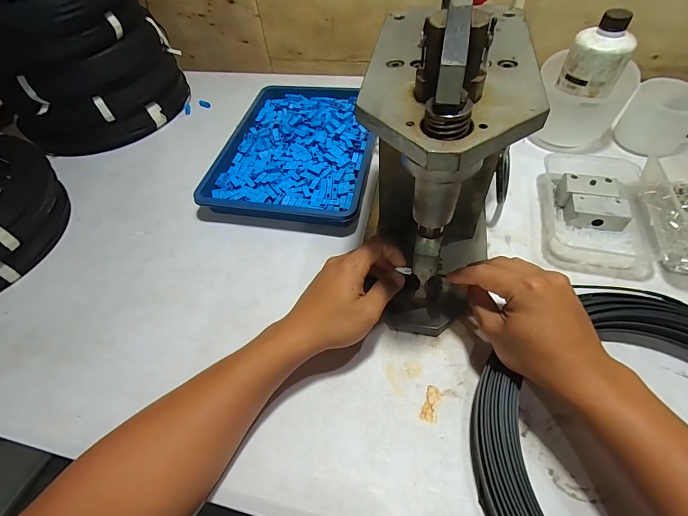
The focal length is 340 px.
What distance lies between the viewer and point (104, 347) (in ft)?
1.276

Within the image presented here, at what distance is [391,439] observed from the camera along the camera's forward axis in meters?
0.312

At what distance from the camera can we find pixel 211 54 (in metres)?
0.869

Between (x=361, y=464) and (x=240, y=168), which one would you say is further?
(x=240, y=168)

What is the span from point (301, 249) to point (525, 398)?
1.010 ft

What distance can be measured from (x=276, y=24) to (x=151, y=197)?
1.691 feet

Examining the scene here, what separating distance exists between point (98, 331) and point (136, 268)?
0.092 meters

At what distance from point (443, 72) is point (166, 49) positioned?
25.42 inches

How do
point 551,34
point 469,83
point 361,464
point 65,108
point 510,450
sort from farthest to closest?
1. point 551,34
2. point 65,108
3. point 361,464
4. point 510,450
5. point 469,83

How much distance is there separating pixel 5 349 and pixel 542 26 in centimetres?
99.8

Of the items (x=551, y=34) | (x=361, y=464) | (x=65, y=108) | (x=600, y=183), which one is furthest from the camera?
(x=551, y=34)

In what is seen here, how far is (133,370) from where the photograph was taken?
0.371m

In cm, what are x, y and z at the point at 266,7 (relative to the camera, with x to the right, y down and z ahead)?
(-17.1, -55.2, 75.1)

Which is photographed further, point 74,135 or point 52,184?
point 74,135

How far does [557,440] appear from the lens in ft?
0.992

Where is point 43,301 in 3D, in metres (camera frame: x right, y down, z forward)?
(-0.380, 0.054, 0.429)

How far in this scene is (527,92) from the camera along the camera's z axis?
246 millimetres

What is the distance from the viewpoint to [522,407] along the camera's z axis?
1.065 feet

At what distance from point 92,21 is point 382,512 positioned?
0.727 meters

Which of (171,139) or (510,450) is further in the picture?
(171,139)

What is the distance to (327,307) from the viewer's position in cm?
30.9

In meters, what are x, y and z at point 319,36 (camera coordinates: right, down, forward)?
(-0.056, -0.504, 0.776)

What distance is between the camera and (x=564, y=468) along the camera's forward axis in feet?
0.949
